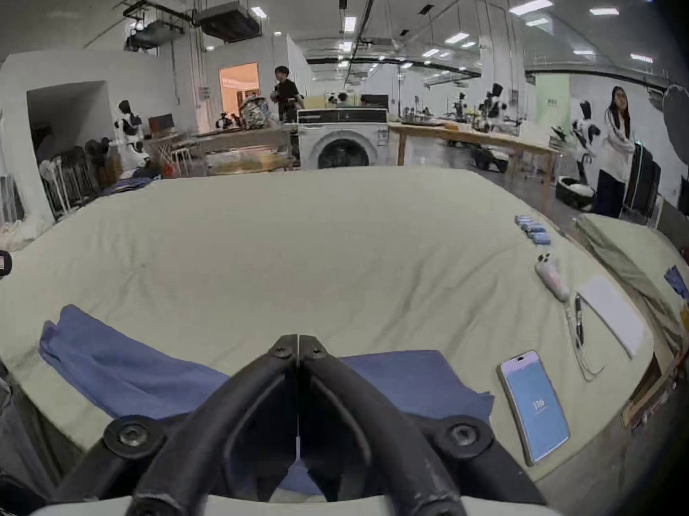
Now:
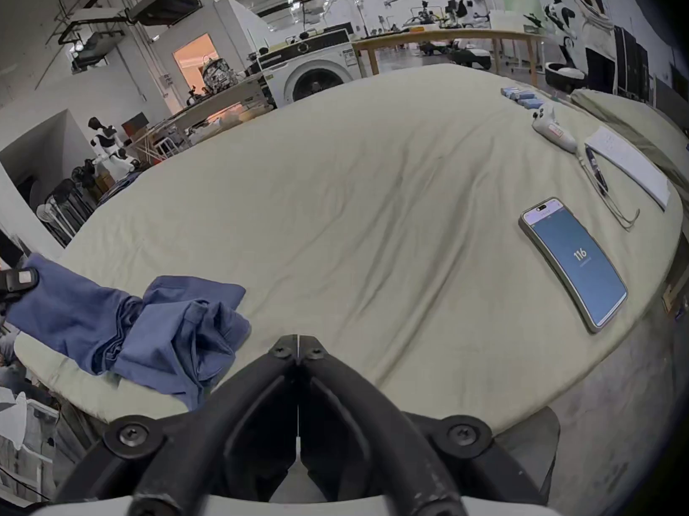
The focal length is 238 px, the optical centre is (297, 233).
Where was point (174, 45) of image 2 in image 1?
[223, 62]
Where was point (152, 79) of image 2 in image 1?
[192, 86]
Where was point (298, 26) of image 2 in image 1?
[339, 83]
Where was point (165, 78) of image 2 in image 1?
[203, 90]
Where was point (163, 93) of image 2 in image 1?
[197, 104]
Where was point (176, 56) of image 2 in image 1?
[221, 73]
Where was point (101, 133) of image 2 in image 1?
[127, 118]
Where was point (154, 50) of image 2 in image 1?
[203, 59]
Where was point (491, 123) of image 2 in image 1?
[500, 258]
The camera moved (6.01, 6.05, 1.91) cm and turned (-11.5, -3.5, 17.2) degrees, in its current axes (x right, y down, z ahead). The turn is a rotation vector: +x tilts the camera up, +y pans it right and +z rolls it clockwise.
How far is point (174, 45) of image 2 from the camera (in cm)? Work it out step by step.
In image 1: (223, 62)
Lens distortion: too large to triangulate
Estimated depth ≈ 444.4 cm
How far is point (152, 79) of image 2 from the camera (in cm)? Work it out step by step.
In image 1: (192, 86)
Lens distortion: too large to triangulate
Estimated depth ≈ 445.1 cm
